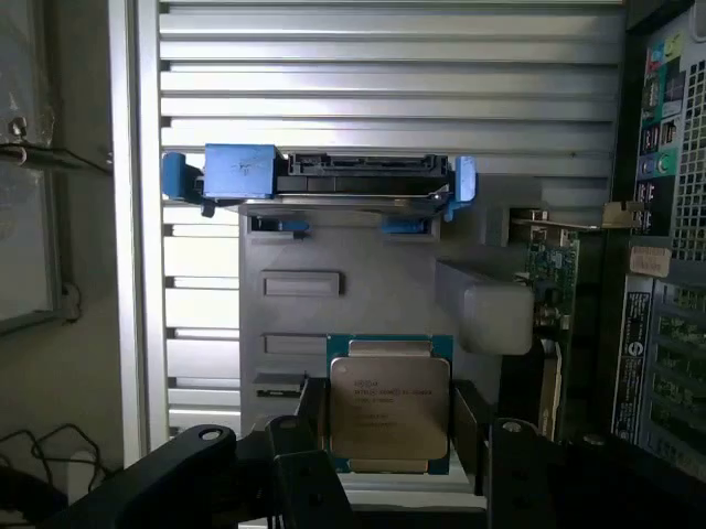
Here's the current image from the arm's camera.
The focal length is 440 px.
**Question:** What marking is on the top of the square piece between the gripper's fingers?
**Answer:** Lines of small printed text

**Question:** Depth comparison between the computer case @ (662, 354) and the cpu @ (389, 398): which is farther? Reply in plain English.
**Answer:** It's the computer case.

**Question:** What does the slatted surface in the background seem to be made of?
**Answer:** It seems to be made of silver-coloured metal.

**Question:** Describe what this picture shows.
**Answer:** A black gripper holds a computer processor in front of a slatted silver surface, with a blue and black computer part above it and computer equipment with ports on the right.

